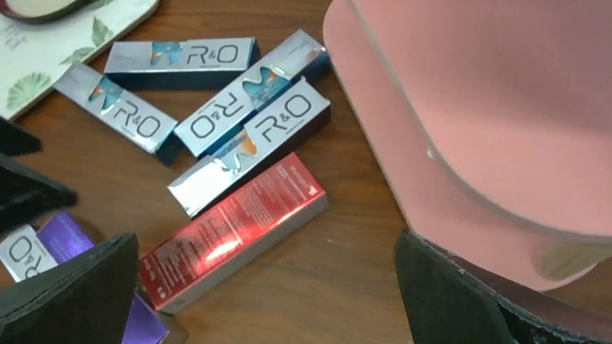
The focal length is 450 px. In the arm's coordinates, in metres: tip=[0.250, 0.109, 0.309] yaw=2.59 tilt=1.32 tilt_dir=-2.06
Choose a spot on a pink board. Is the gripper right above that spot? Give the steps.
Pink board: pixel (497, 36)
Where the gripper would land: (337, 339)
Error right in the image ≈ 0.125 m
Error up in the image ≈ 0.157 m
Image right, in the arm's axes = (cos(yaw), sin(yaw)) = (cos(2.59), sin(2.59)) = (-0.852, 0.524)
Image up, in the arm's axes = (-sin(yaw), cos(yaw)) = (-0.524, -0.852)
Move = error right · image right + error up · image up = 0.125 · (-0.852, 0.524) + 0.157 · (-0.524, -0.852) = (-0.189, -0.068) m
Goal = tip + move = (0.250, 0.109) + (-0.189, -0.068) = (0.061, 0.041) m
Length of the move = √((-0.189)² + (-0.068)²) = 0.201 m
Lined up (within 0.02 m)? 0.201 ≥ 0.02, so no
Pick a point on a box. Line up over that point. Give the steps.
Box: pixel (284, 197)
Where the gripper would land: (337, 339)
Error right in the image ≈ -0.039 m
Error up in the image ≈ 0.127 m
Image right, in the arm's axes = (cos(yaw), sin(yaw)) = (cos(2.59), sin(2.59)) = (-0.852, 0.524)
Image up, in the arm's axes = (-sin(yaw), cos(yaw)) = (-0.524, -0.852)
Move = error right · image right + error up · image up = -0.039 · (-0.852, 0.524) + 0.127 · (-0.524, -0.852) = (-0.033, -0.129) m
Goal = tip + move = (0.250, 0.109) + (-0.033, -0.129) = (0.217, -0.020) m
Length of the move = √((-0.033)² + (-0.129)²) = 0.133 m
Lined up to begin with (within 0.02 m)? 0.133 ≥ 0.02, so no
